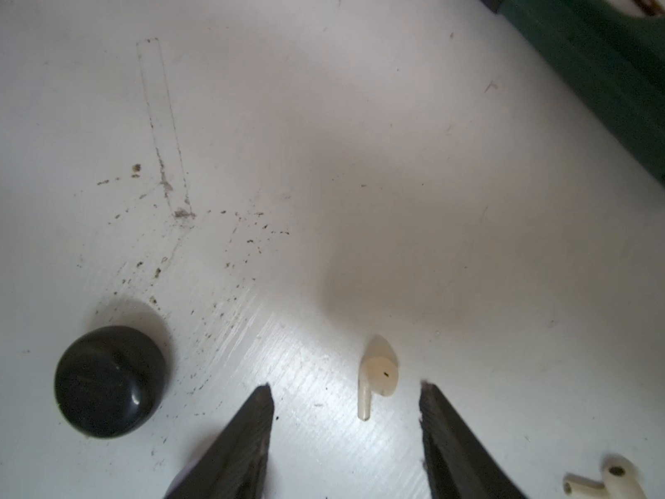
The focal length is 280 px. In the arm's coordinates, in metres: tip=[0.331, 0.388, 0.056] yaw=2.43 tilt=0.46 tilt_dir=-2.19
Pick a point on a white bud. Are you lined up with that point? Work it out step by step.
White bud: at (377, 375)
Spot straight below the gripper: (347, 353)
Error right in the picture ≈ 0.015 m
Error up in the picture ≈ -0.010 m
Picture right, in the arm's axes = (cos(yaw), sin(yaw)) = (cos(2.43), sin(2.43)) = (-0.757, 0.653)
Picture up, in the arm's axes = (-sin(yaw), cos(yaw)) = (-0.653, -0.757)
Move = error right × picture right + error up × picture up = 0.015 × (-0.757, 0.653) + (-0.010) × (-0.653, -0.757) = (-0.005, 0.017) m
Goal = tip + move = (0.331, 0.388) + (-0.005, 0.017) = (0.326, 0.405) m
Distance to move = √((-0.005)² + 0.017²) = 0.018 m
Lined up (within 0.02 m)? 0.018 < 0.02, so yes
